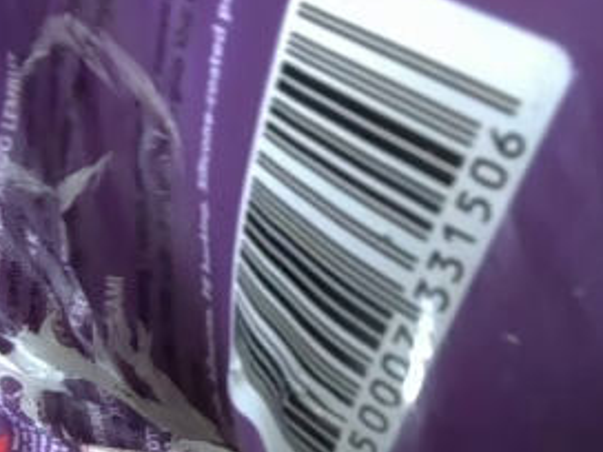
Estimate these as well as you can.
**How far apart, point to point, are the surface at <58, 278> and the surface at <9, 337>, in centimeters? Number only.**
1.4

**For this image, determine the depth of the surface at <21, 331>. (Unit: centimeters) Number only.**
10.2

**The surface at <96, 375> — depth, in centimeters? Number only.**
9.8

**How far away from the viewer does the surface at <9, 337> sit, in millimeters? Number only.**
103

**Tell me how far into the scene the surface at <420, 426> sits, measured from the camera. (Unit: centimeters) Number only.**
6.2

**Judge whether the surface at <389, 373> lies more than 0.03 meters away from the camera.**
Yes

